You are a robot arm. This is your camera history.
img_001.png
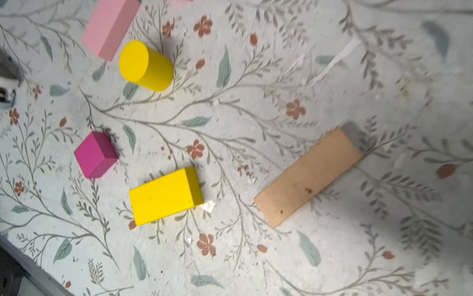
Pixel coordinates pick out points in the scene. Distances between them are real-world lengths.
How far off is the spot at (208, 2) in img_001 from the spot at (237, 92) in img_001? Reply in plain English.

~7.7 centimeters

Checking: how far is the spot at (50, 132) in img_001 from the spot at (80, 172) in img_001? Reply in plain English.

About 6.0 centimeters.

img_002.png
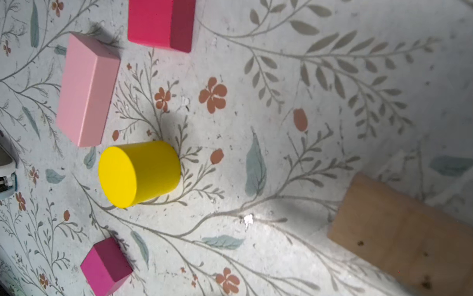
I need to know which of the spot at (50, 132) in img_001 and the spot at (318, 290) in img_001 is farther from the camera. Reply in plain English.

I think the spot at (50, 132) in img_001.

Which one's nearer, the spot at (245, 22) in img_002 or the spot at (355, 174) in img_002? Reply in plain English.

The spot at (355, 174) in img_002 is nearer.

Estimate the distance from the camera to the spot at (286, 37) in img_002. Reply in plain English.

11.3 centimeters.

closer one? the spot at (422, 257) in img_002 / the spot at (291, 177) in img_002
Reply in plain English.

The spot at (422, 257) in img_002 sits closer.

